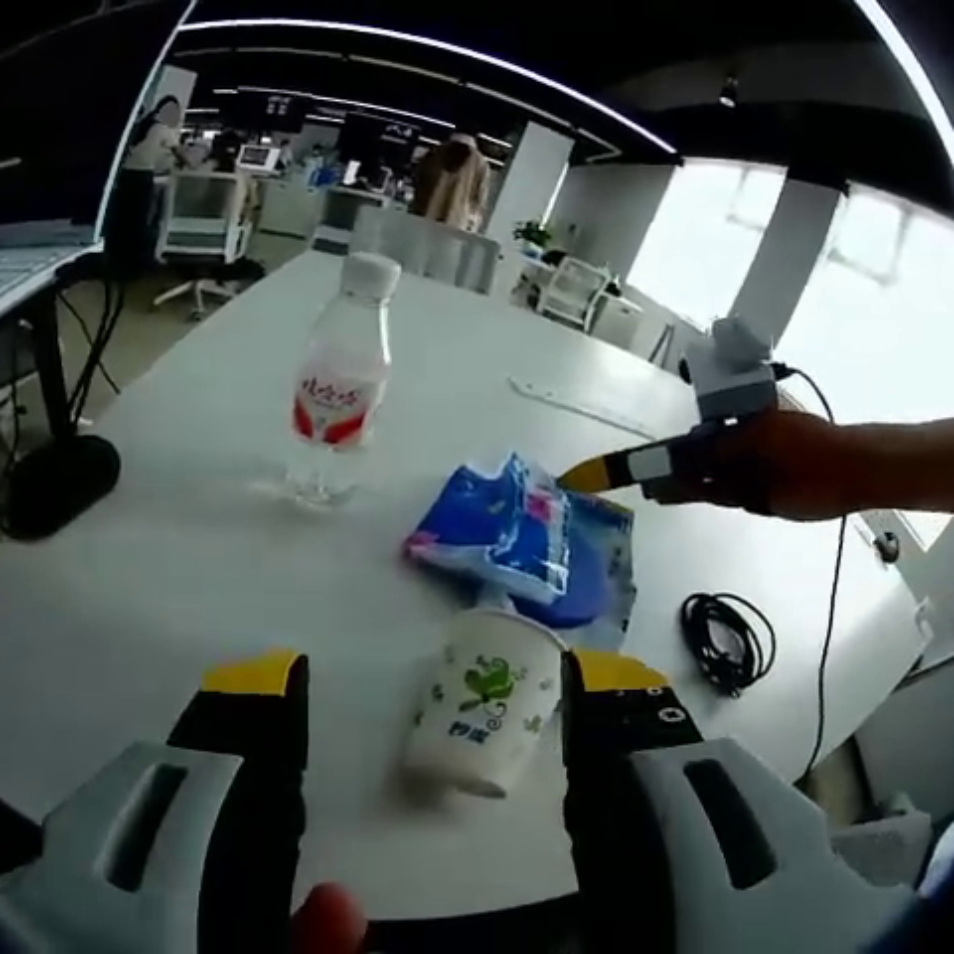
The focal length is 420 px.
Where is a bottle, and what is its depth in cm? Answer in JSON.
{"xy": [346, 366], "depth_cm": 22.3}
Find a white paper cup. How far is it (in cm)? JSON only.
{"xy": [491, 696], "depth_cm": 16.1}
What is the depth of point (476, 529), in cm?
28.5
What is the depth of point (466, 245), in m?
1.107
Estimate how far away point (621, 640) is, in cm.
26.6
